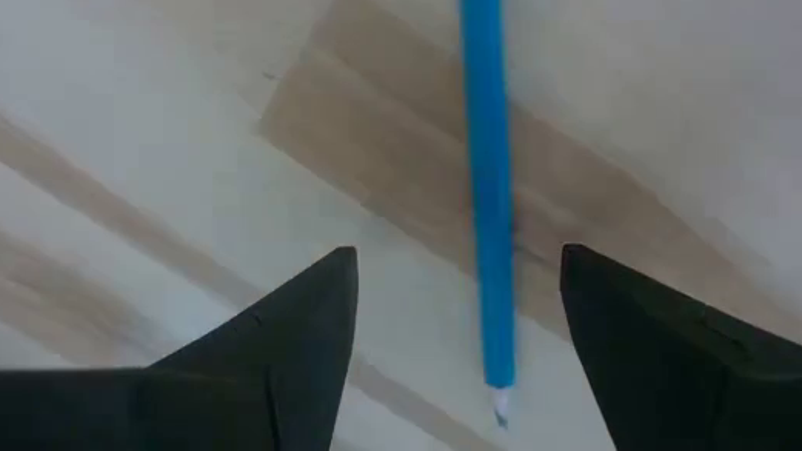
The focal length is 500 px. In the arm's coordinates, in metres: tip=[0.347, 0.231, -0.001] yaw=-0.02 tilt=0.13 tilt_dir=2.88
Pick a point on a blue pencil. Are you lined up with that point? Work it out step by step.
Blue pencil: pixel (485, 128)
Going straight down, the gripper lands at: (460, 249)
Gap right in the picture ≈ 0.004 m
Gap up in the picture ≈ 0.029 m
Picture right, in the arm's axes = (cos(yaw), sin(yaw)) = (cos(-0.02), sin(-0.02)) = (1.000, -0.020)
Picture up, in the arm's axes = (-sin(yaw), cos(yaw)) = (0.020, 1.000)
Move = gap right * picture right + gap up * picture up = 0.004 * (1.000, -0.020) + 0.029 * (0.020, 1.000) = (0.005, 0.029) m
Target = tip + move = (0.347, 0.231) + (0.005, 0.029) = (0.352, 0.260) m
Distance to move = sqrt(0.005^2 + 0.029^2) = 0.029 m
Lined up (within 0.02 m)? 0.029 >= 0.02, so no
